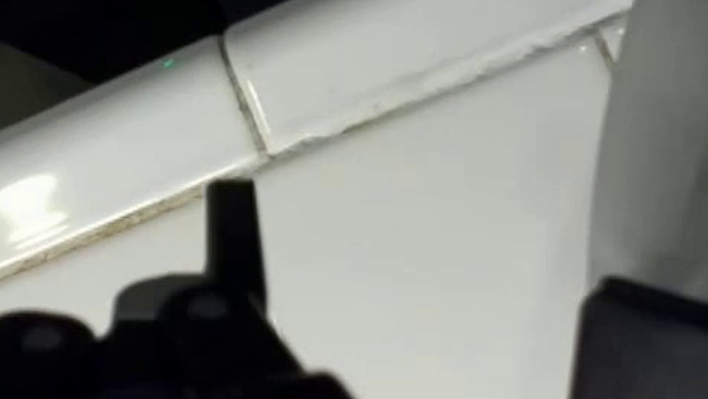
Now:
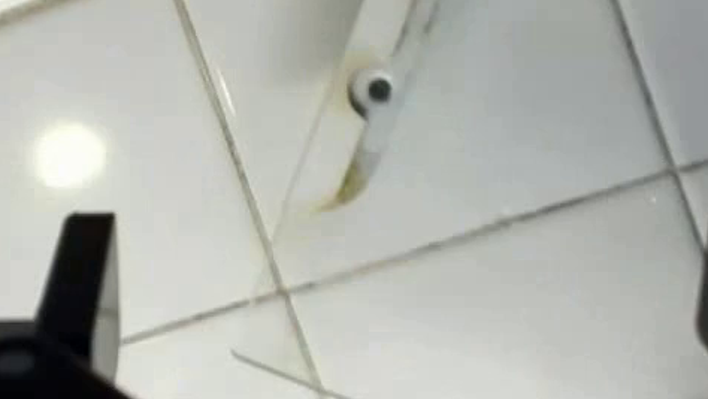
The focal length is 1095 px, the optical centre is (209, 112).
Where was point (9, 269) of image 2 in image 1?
out of view
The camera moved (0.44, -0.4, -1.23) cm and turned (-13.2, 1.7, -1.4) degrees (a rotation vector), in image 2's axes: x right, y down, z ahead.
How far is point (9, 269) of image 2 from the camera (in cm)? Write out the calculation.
In image 1: out of view, so can't triangulate
Estimated depth ≈ 33.7 cm
